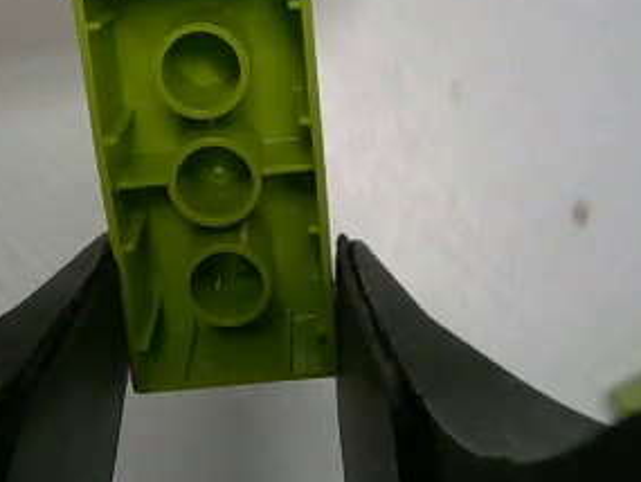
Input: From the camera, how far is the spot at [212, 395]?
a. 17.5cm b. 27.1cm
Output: b
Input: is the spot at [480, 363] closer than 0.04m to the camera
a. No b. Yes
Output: a
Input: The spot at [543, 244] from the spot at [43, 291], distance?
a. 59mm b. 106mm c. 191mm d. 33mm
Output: c
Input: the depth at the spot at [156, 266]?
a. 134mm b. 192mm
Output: a
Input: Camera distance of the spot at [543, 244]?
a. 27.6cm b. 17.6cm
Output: a
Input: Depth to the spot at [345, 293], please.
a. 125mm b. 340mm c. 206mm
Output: a
